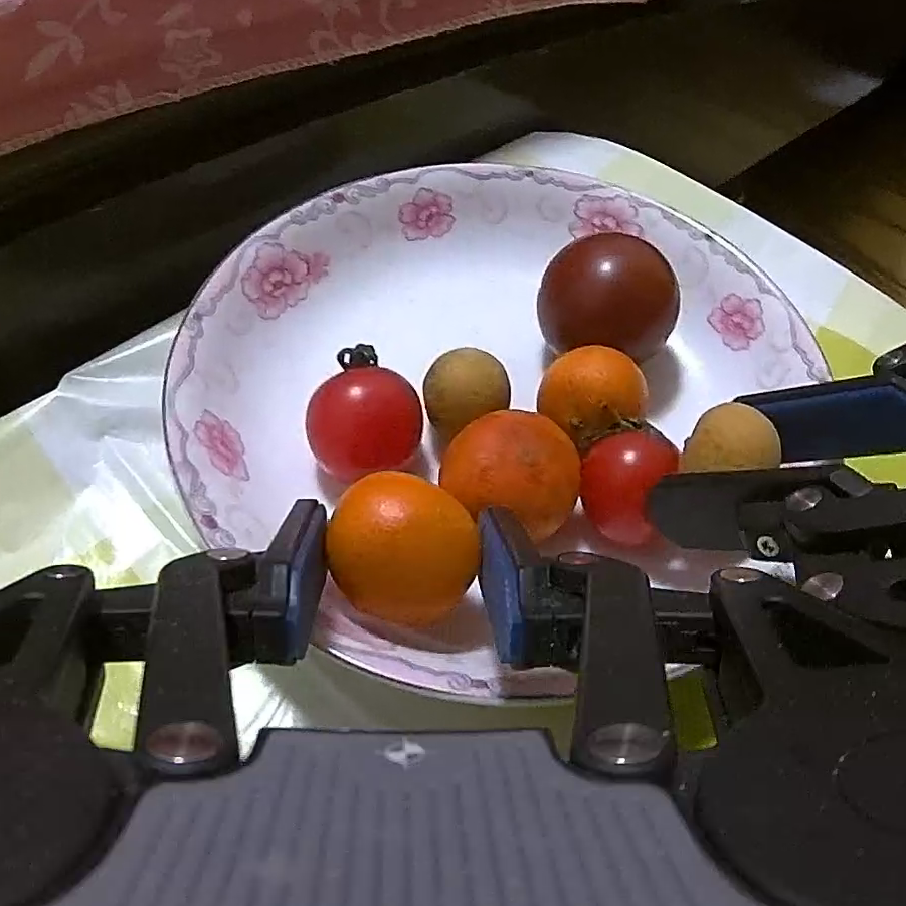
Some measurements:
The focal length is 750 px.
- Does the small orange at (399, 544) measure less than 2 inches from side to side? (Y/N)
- Y.
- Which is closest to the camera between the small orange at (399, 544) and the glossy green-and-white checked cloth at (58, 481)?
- The small orange.
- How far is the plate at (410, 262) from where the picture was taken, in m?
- 0.250 meters.
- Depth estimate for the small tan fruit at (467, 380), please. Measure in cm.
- 19.2 centimeters.
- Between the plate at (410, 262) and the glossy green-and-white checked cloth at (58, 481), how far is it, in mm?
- 132 millimeters.
